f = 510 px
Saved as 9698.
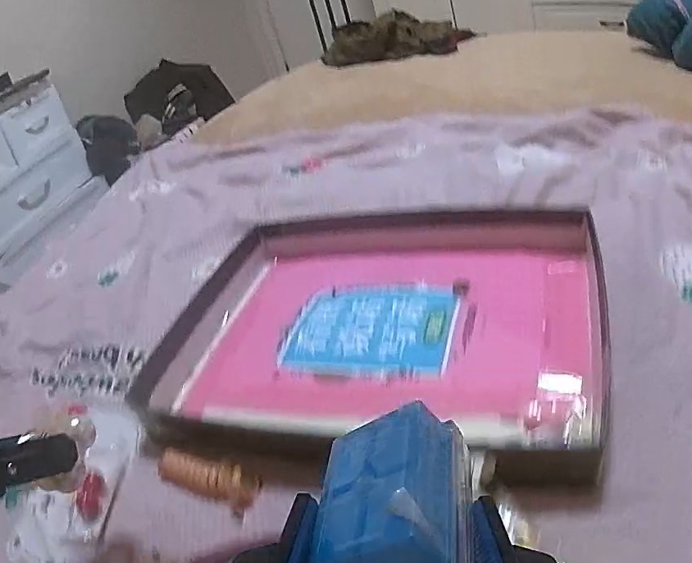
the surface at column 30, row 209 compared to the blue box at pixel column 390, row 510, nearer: blue box at pixel column 390, row 510
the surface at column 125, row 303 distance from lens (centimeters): 50
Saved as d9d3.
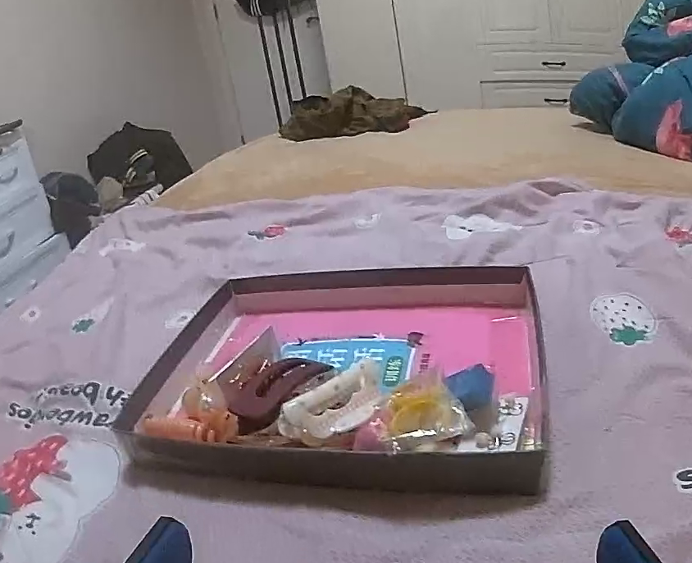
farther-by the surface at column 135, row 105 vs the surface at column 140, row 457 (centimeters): 227
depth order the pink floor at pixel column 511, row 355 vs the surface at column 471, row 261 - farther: surface at column 471, row 261
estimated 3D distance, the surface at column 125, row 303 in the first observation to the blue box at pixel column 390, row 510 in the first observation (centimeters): 47
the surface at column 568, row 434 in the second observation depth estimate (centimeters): 29
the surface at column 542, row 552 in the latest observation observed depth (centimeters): 22
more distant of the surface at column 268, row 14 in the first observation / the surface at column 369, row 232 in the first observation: surface at column 268, row 14 in the first observation
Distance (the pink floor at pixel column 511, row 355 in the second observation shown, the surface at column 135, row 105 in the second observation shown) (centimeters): 282
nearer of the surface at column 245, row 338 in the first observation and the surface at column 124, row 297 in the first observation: surface at column 245, row 338 in the first observation
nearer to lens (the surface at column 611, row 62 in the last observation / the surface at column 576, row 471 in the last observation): surface at column 576, row 471 in the last observation
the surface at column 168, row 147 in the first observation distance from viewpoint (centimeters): 93
